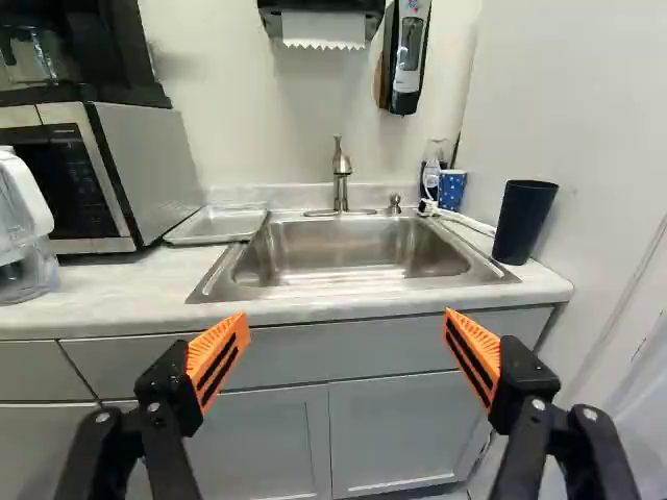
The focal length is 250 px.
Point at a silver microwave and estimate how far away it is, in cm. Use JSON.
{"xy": [112, 167], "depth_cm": 48.2}
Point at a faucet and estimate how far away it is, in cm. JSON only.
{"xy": [341, 164], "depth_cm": 63.7}
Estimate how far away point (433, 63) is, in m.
0.793
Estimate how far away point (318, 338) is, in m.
0.460
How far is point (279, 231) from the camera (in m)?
0.833
